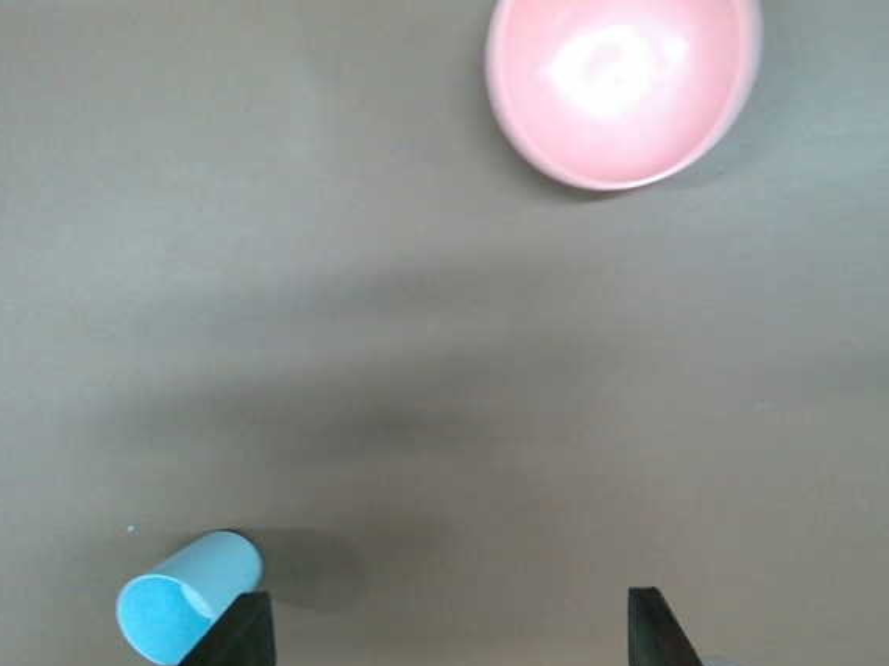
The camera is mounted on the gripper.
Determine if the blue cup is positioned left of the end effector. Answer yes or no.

Yes.

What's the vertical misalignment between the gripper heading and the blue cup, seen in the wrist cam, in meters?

0.149 m down.

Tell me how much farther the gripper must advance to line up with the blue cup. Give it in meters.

0.283 m.

